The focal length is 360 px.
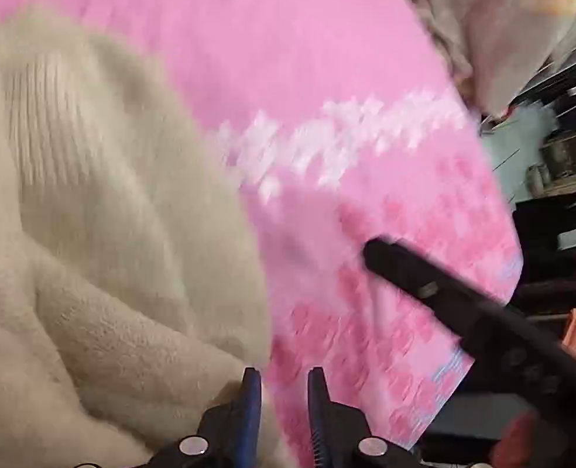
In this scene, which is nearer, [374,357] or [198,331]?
[198,331]

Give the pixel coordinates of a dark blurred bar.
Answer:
(508, 349)

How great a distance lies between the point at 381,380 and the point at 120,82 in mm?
247

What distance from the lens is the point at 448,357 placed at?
280 mm

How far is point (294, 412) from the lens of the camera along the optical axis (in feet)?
0.663

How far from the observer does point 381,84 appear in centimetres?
32.6

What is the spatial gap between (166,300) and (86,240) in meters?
0.041

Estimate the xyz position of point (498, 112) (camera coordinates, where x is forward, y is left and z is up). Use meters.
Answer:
(0.585, -0.401, 0.248)

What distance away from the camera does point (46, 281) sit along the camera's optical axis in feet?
0.358

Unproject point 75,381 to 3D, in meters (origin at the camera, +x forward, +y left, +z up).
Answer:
(0.108, 0.079, -0.051)

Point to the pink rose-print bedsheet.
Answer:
[333, 51]

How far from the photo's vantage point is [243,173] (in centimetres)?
22.0

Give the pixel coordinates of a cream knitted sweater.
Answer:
[11,232]

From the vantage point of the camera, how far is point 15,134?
4.51 inches

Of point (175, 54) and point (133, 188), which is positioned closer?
point (133, 188)

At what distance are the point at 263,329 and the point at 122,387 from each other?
7.9 centimetres

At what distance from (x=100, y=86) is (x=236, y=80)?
0.112 metres

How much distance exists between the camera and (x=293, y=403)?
0.203 meters

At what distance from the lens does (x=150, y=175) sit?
0.480 ft

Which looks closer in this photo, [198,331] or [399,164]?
[198,331]
